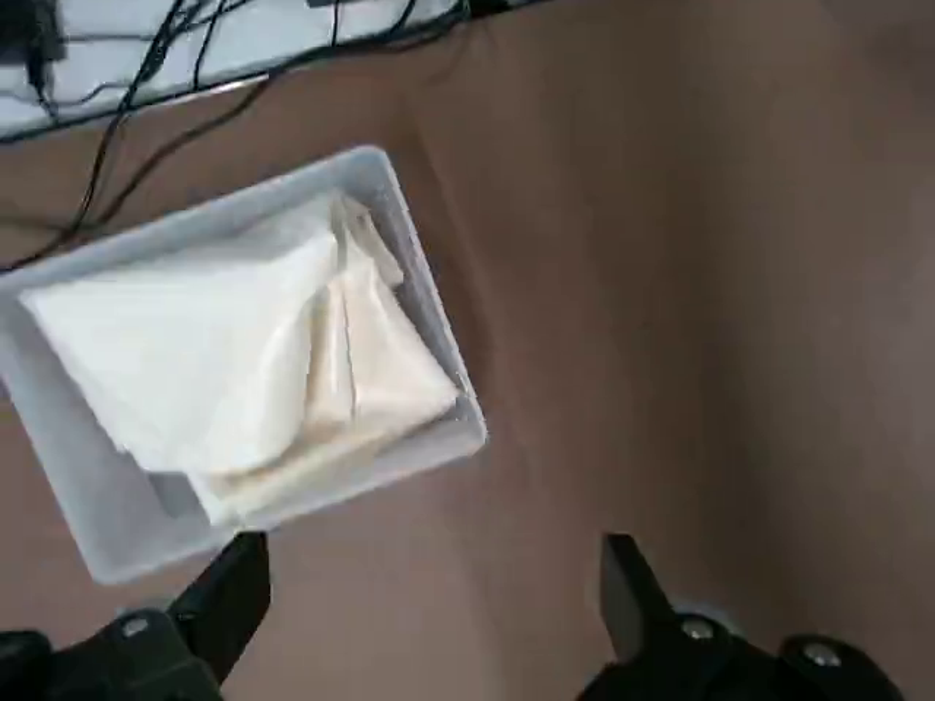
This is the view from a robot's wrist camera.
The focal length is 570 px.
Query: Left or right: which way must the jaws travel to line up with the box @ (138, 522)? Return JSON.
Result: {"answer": "left"}
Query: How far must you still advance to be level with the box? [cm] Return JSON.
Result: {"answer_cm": 31}
